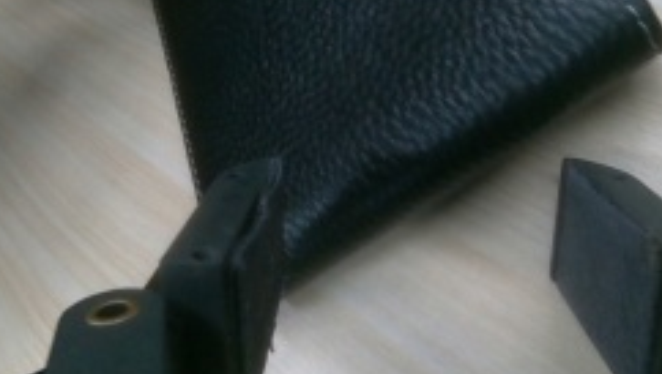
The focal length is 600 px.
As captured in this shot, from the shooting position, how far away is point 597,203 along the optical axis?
0.078 meters

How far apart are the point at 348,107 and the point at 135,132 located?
0.087m

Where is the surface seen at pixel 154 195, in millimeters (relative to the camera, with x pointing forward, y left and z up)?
(172, 50, -2)

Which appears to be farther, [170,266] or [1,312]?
[1,312]

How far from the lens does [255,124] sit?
13.3cm

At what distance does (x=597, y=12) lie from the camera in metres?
0.093

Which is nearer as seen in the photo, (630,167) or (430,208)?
(630,167)

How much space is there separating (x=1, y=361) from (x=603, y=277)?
19.5 centimetres

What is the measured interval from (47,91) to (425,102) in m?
0.153

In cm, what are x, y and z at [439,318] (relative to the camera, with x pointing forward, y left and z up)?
(11.9, -2.2, -2.6)

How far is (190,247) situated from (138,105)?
0.121 metres

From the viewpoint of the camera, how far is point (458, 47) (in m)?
0.106

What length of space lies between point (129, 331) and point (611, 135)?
3.38 inches

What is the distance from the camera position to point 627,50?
9.2cm

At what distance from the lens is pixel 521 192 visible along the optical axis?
0.369ft

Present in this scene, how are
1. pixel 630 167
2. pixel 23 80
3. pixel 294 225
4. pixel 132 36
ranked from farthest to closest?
1. pixel 23 80
2. pixel 132 36
3. pixel 294 225
4. pixel 630 167

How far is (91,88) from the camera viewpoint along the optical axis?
0.195 meters

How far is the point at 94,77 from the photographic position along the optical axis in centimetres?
19.5

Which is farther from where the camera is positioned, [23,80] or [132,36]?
[23,80]

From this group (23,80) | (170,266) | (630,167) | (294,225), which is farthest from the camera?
(23,80)

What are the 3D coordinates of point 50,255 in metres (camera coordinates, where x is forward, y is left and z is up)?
(0.195, 0.089, -0.022)

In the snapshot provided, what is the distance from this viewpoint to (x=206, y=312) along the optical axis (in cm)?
6.9

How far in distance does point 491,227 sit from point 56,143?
0.497 ft
